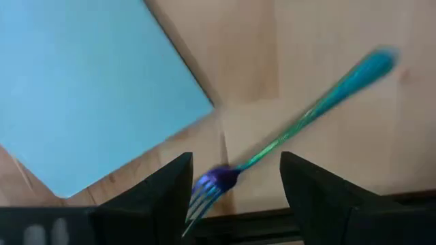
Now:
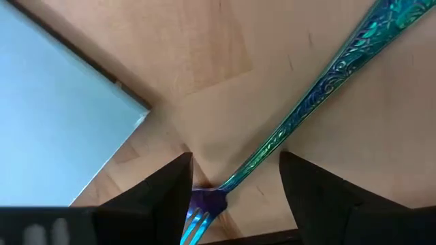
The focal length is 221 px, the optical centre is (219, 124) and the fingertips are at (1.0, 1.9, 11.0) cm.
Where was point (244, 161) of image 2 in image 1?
[255, 152]
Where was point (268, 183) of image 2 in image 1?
[269, 171]
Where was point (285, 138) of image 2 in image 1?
[287, 140]
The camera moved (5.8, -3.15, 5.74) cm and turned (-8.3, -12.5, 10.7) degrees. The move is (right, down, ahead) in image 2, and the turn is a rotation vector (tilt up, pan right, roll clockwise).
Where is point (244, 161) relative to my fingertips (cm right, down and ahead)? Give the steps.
Match in image 1: (255, 152)
Lens distortion: small
Corrected for the turn = (255, 152) rotated by (8.3, 12.5, -10.7) degrees = (309, 108)
Parallax in x = 309 - 244 = 65 px
Pixels from centre = 309 - 219 = 90 px
Depth = (focal length × move right - pixels from centre × move ahead) / parallax = (221 × 5.8 - 90 × 5.74) / 65 = (1281.8 - 516.6) / 65 = 765.2 / 65 = 11.8 cm
Right of the camera = (x - centre x) × depth / focal length = (244 - 219) × 11.8 / 221 = 1.3 cm
Down from the camera = (y - centre y) × depth / focal length = (161 - 124) × 11.8 / 221 = 2.0 cm
From the fingertips = (right, down, depth) - fingertips = (1.3, 2.0, 11.8) - (1.0, 1.9, 11.0) = (0.3, 0.1, 0.8) cm
Between the fingers? maybe
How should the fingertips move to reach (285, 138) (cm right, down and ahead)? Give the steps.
Match in image 1: (287, 140)
Lens distortion: small
Corrected for the turn = (287, 140) rotated by (8.3, 12.5, -10.7) degrees = (344, 89)
Parallax in x = 344 - 285 = 59 px
Pixels from centre = 344 - 219 = 125 px
Depth = (focal length × move right - pixels from centre × move ahead) / parallax = (221 × 5.8 - 125 × 5.74) / 59 = (1281.8 - 717.5) / 59 = 564.3 / 59 = 9.6 cm
Right of the camera = (x - centre x) × depth / focal length = (285 - 219) × 9.6 / 221 = 2.9 cm
Down from the camera = (y - centre y) × depth / focal length = (138 - 124) × 9.6 / 221 = 0.6 cm
From the fingertips = (right, down, depth) - fingertips = (2.9, 0.6, 9.6) - (1.0, 1.9, 11.0) = (1.9, -1.3, -1.4) cm
Between the fingers? maybe
